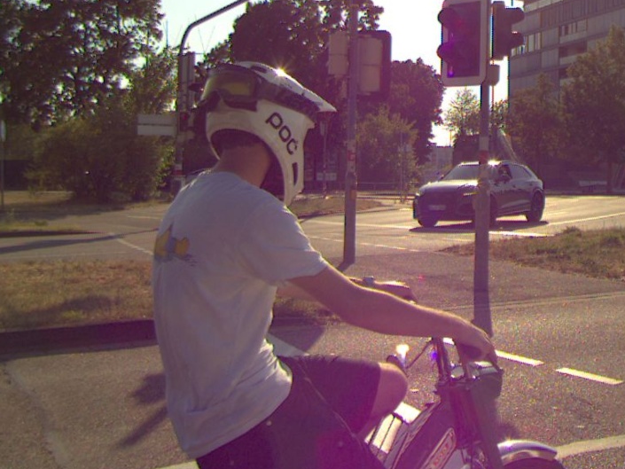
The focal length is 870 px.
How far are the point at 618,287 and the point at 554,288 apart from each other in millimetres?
817

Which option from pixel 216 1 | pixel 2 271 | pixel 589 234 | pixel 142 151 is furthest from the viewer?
pixel 142 151

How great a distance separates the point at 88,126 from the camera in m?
34.0

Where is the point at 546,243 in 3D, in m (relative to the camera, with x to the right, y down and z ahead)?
(3.55, 0.14, 12.94)

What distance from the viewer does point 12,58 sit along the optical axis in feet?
240

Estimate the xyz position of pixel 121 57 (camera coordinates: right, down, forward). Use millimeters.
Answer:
(-17287, -15697, 82067)

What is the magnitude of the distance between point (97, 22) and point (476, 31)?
213 feet

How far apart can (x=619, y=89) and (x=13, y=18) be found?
157ft

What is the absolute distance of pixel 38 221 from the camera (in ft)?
72.4

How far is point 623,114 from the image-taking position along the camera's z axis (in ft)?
225

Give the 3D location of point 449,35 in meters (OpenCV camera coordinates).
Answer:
(1.49, -2.09, 9.33)

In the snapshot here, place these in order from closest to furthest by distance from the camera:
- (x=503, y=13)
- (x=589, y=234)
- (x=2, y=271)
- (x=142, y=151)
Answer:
(x=503, y=13) → (x=2, y=271) → (x=589, y=234) → (x=142, y=151)

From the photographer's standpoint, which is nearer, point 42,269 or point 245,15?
point 42,269

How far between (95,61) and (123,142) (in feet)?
144

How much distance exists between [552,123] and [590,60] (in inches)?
415

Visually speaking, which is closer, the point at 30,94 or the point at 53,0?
the point at 53,0

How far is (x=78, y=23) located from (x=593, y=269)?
65142 millimetres

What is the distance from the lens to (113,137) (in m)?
32.3

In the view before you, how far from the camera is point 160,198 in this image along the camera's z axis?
2225 mm

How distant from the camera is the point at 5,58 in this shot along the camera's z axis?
72088 millimetres

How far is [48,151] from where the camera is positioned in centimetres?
3178

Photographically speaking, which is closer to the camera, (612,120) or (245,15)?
(612,120)

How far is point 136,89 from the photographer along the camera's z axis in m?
36.8
